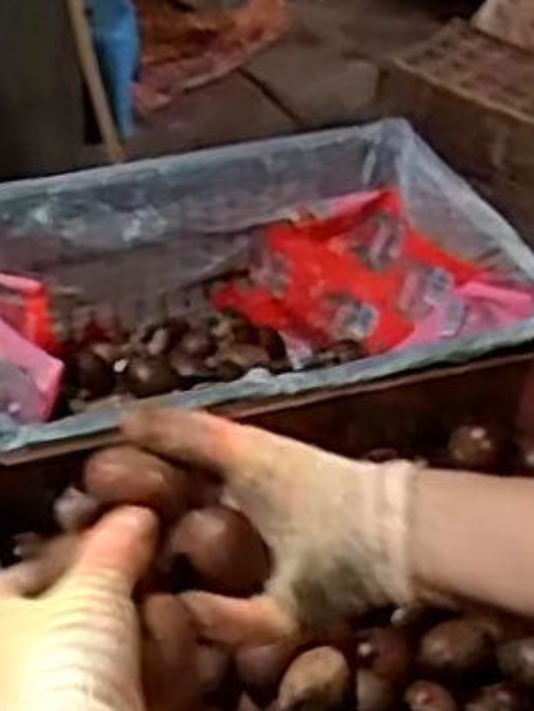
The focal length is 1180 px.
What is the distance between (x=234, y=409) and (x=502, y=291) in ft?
0.829

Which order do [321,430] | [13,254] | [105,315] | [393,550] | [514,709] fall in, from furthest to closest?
1. [105,315]
2. [13,254]
3. [321,430]
4. [514,709]
5. [393,550]

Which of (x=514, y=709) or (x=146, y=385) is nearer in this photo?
(x=514, y=709)

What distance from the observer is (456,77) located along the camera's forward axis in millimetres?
2330

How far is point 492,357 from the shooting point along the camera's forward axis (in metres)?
0.824

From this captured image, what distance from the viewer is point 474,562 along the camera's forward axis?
0.489 m

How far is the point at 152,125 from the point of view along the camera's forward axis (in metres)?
2.661

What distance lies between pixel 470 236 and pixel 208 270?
9.28 inches

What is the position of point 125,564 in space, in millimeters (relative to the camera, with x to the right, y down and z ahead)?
(-55, 81, 452)

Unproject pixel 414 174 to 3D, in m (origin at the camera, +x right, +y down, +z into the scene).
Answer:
(0.120, -0.148, 0.993)

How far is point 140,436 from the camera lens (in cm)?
51.6

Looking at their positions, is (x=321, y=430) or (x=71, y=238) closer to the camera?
(x=321, y=430)

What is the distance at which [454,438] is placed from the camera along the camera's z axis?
2.704 feet

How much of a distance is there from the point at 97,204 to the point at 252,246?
14.9 centimetres

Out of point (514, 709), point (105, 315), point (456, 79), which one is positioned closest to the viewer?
point (514, 709)

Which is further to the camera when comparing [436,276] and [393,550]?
[436,276]

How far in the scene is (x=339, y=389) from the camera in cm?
79.0

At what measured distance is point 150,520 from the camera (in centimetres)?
47.9

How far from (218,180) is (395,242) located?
174mm

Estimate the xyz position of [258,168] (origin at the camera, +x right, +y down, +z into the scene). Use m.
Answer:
(-0.008, -0.159, 1.020)

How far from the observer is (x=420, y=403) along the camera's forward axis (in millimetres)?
819

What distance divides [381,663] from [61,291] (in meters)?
0.448

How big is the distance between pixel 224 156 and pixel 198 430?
532 millimetres
